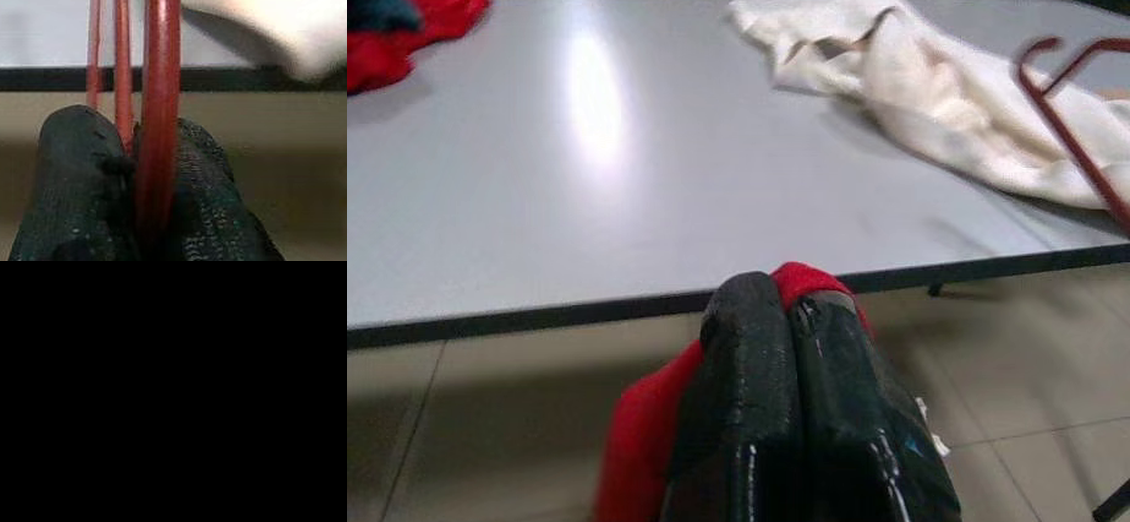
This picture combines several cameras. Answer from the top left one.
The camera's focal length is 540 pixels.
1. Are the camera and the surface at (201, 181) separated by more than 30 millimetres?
Yes.
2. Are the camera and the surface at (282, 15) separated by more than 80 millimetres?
Yes.
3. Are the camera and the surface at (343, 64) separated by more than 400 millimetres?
No.
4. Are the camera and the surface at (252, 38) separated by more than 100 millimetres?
Yes.
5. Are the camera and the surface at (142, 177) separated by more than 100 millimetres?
No.
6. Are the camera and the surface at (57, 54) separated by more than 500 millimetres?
No.
